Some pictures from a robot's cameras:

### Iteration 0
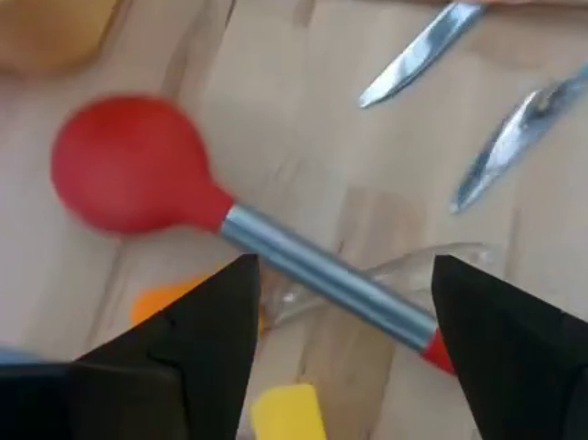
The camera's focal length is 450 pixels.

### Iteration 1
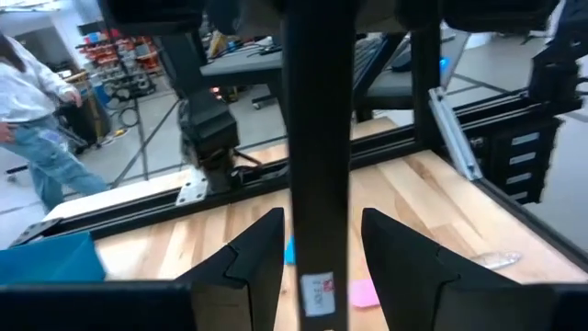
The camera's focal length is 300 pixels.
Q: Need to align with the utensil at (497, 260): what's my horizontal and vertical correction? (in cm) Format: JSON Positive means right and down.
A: {"right_cm": 19.5, "down_cm": 13.7}
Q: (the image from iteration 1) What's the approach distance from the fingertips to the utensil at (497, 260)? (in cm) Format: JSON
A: {"value_cm": 15.6}
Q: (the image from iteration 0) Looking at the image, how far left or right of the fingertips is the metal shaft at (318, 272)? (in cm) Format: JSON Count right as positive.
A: {"right_cm": -0.6}
